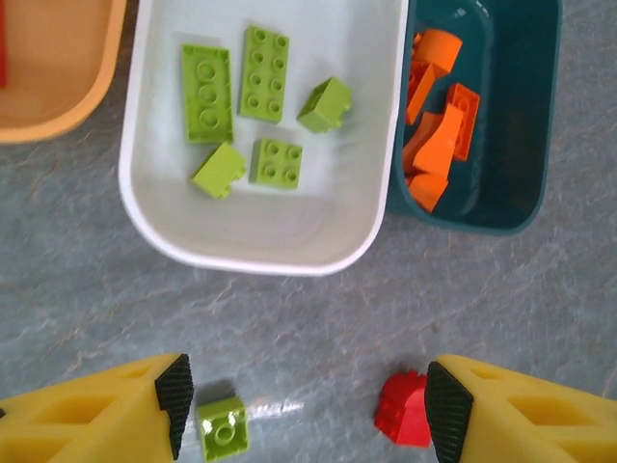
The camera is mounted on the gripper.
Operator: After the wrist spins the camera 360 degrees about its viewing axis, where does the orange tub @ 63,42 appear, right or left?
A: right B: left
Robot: B: left
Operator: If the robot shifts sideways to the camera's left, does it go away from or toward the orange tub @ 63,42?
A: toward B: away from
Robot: A: toward
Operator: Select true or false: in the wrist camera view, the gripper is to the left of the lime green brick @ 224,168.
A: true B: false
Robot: B: false
